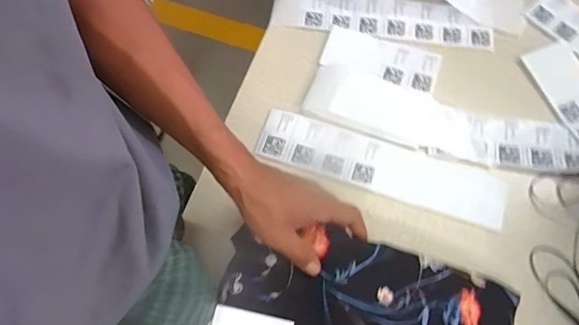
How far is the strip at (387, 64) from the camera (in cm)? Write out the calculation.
Edges: (325, 43), (436, 75)
Physical span ≈ 15.2 cm
Span in the image = √((436 − 325)² + (75 − 43)²) = 116 px
Focal length ≈ 420 px
Distance = focal length × physical span ÷ span in the image = 420 × 15.2 ÷ 116 = 55.0 cm
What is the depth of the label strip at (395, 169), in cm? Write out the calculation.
Edges: (261, 130), (505, 207)
Physical span ≈ 30.9 cm
Span in the image = √((505 − 261)² + (207 − 130)²) = 256 px
Distance = focal length × physical span ÷ span in the image = 420 × 30.9 ÷ 256 = 50.7 cm
